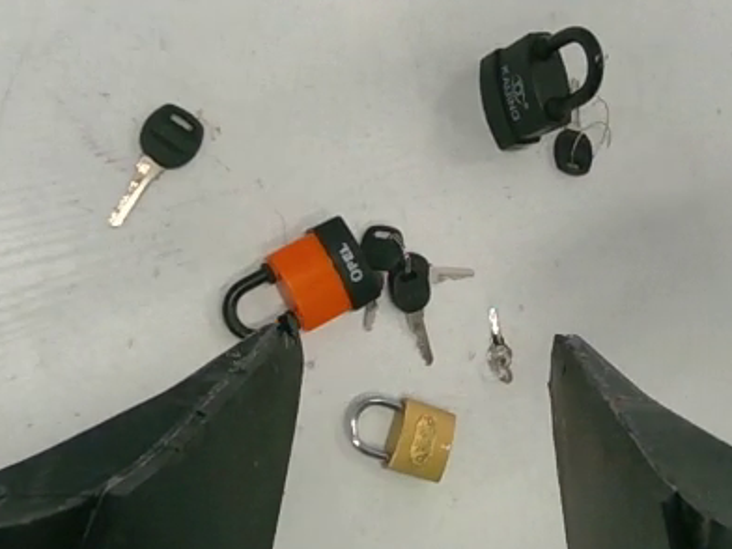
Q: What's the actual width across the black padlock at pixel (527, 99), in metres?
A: Probably around 0.053 metres.
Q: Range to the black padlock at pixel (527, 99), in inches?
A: It's 17.4 inches away.
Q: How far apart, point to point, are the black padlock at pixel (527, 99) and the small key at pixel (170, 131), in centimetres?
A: Looks like 18.7 centimetres.
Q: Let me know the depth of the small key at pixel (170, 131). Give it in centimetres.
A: That's 37.4 centimetres.
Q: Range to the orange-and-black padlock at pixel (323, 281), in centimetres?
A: Approximately 38.7 centimetres.
